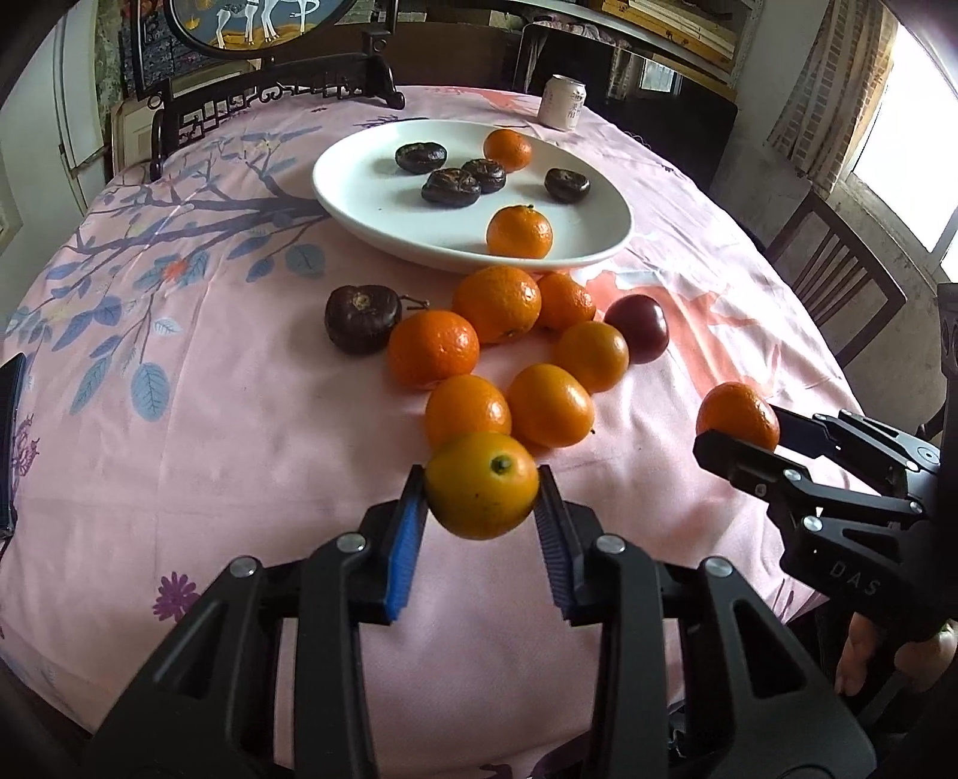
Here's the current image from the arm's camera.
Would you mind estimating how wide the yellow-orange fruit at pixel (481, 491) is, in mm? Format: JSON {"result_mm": 33}
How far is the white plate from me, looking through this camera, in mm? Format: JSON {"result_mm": 266}
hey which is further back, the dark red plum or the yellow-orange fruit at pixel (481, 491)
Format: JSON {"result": "dark red plum"}
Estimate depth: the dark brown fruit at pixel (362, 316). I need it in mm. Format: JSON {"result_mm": 170}
